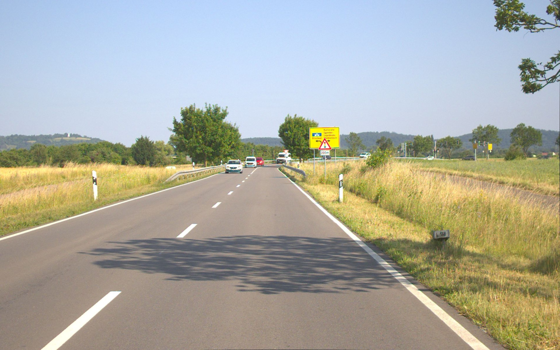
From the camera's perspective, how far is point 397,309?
10208 mm

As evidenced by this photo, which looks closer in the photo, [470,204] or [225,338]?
[225,338]

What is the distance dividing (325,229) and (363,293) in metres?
10.3

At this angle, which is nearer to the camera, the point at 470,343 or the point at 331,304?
the point at 470,343

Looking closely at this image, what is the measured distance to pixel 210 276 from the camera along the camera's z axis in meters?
13.1

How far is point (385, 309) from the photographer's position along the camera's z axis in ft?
33.6

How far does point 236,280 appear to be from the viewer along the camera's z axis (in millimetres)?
12590

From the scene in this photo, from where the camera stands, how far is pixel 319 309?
33.5 feet

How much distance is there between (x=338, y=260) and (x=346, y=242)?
332 cm

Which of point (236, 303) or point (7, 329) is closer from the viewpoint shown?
point (7, 329)

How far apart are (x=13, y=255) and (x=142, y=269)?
3235mm

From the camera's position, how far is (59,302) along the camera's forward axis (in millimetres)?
10613

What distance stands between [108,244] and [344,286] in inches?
266

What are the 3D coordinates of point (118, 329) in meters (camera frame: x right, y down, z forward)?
(-1.45, 1.42, 9.04)

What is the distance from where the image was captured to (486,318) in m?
9.45

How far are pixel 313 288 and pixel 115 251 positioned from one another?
5.72 meters

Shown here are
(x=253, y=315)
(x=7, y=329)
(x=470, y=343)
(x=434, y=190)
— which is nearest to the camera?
(x=470, y=343)

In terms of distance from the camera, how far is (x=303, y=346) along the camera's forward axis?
8132mm

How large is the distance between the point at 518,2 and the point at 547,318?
138 inches

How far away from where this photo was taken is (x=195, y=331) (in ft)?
29.0

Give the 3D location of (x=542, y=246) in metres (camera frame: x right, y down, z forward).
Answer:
(4.67, 1.31, 17.68)

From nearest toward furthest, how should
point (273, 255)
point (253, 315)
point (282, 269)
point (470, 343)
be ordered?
point (470, 343), point (253, 315), point (282, 269), point (273, 255)

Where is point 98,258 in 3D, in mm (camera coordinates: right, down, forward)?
(-2764, 1330, 15338)
